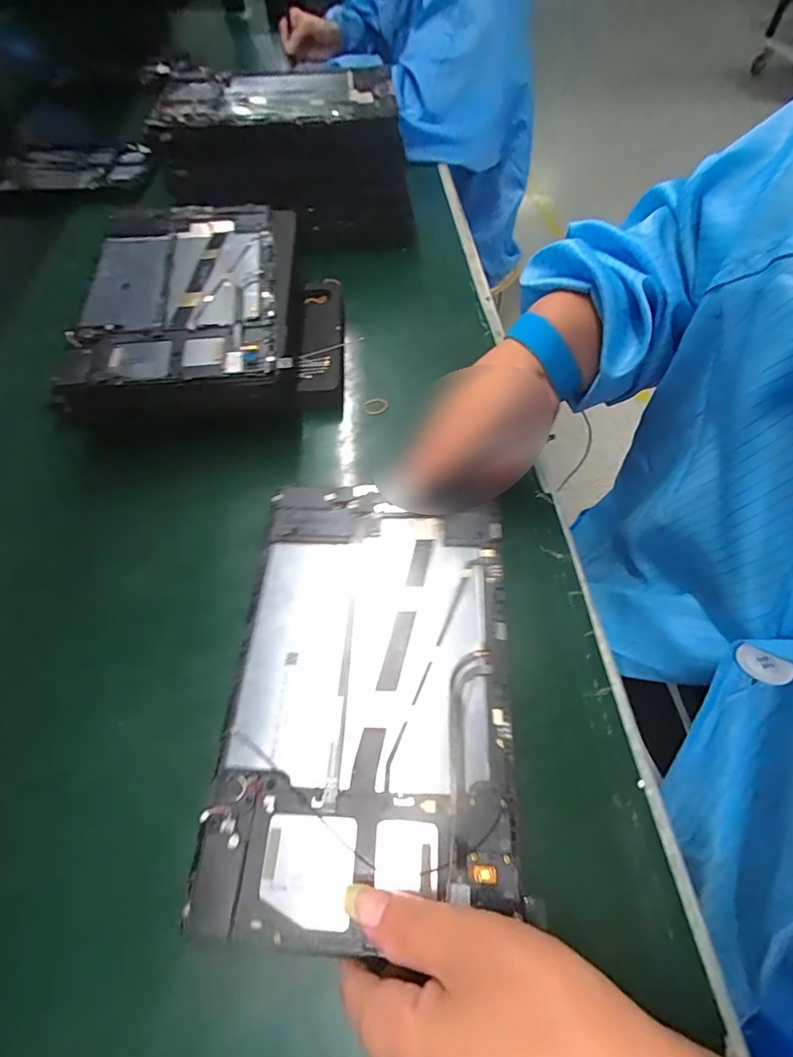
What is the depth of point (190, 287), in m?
0.382
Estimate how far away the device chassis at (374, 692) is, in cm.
26.1
